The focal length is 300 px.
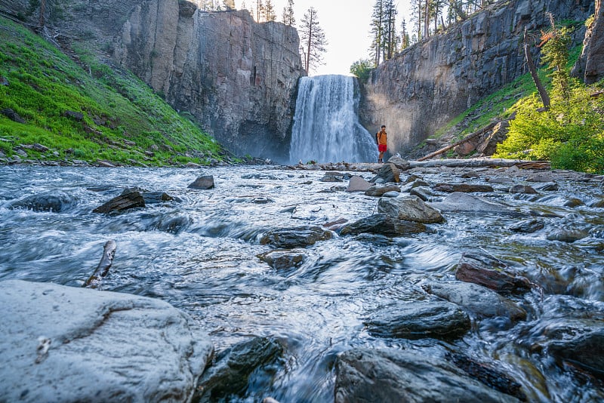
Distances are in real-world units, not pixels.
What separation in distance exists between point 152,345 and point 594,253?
3491 mm

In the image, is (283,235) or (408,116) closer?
(283,235)

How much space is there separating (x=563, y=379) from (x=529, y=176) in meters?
9.99

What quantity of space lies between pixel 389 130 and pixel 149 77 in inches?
1088

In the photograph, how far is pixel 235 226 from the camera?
4.20 metres

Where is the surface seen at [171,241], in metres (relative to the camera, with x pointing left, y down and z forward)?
(1.53, 0.48, 3.57)

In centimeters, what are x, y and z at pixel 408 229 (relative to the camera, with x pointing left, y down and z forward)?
(-131, 35, 374)

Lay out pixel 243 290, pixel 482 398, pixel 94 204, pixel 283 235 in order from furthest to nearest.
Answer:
1. pixel 94 204
2. pixel 283 235
3. pixel 243 290
4. pixel 482 398

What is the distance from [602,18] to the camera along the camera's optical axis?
18.3 metres

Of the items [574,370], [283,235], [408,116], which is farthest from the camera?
[408,116]

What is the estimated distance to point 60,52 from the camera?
22844 mm

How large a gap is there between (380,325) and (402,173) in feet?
41.5

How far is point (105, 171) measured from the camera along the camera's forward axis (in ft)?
38.1

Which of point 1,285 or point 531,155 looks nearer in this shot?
point 1,285

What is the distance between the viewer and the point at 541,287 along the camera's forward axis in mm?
2131

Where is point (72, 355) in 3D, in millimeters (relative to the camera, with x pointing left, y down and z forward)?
(769, 517, 1015)

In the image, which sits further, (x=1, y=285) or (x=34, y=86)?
(x=34, y=86)

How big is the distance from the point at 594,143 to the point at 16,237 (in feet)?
41.7

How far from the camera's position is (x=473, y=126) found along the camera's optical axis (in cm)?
2694

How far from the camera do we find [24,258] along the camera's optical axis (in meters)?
2.95

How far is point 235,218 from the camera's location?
459 centimetres

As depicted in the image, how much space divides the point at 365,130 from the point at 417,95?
7180mm

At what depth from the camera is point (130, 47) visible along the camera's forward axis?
28.1m
